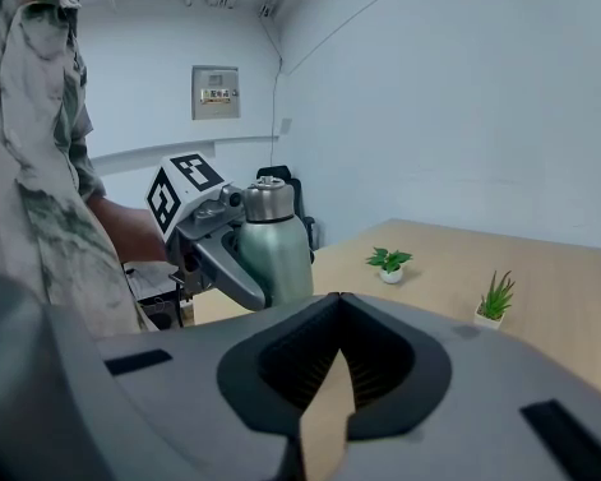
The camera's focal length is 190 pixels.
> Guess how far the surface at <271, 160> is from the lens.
206.3 cm
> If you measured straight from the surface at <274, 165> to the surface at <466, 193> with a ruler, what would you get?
188.8 cm
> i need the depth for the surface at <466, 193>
66.7 cm
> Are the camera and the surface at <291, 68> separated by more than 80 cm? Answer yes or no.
yes
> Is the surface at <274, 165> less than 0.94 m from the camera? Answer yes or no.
no
